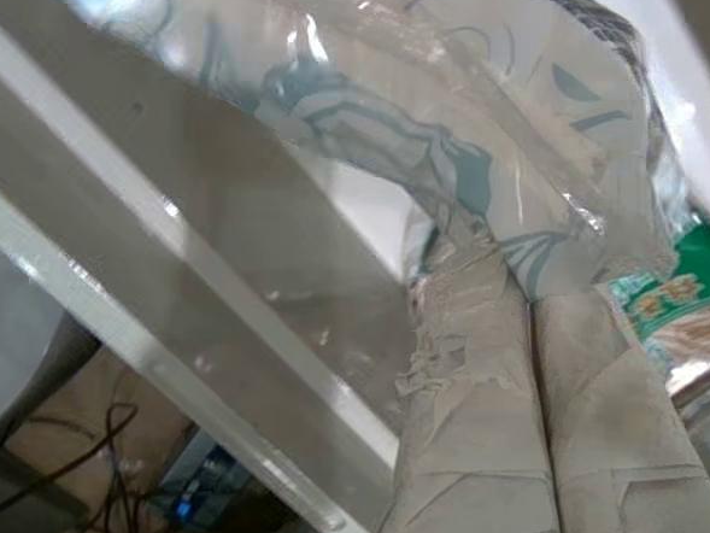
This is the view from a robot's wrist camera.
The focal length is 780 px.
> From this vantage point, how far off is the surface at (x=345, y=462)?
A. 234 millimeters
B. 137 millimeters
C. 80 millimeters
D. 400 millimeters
D. 400 millimeters
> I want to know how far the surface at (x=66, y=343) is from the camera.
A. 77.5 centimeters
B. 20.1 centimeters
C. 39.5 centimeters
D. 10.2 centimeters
A. 77.5 centimeters
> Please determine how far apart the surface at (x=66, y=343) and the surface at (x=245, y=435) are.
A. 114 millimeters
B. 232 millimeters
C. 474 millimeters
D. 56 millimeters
C. 474 millimeters
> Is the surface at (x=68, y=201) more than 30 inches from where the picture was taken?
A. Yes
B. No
B. No
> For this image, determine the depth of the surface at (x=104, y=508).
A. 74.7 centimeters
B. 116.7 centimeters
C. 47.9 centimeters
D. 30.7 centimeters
B. 116.7 centimeters
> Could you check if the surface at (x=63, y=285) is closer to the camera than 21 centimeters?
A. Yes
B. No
B. No
